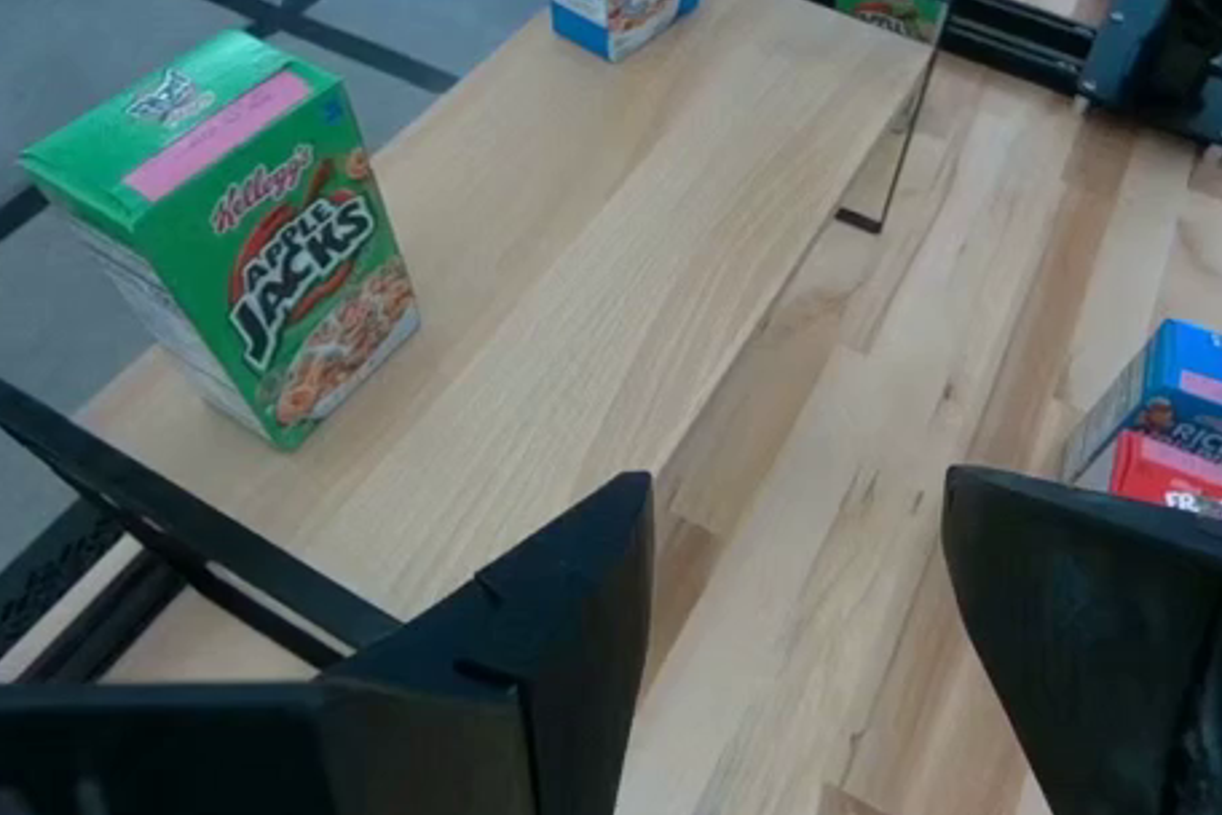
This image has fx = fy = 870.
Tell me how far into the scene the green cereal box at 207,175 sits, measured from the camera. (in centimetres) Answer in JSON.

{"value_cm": 22.4}

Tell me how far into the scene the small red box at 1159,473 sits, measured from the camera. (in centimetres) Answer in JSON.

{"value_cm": 37.0}

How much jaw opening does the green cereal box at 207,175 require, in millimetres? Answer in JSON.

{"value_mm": 81}

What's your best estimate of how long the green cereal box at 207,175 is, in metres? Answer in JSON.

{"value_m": 0.122}

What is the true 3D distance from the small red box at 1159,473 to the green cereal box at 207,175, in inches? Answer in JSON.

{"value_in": 14.4}

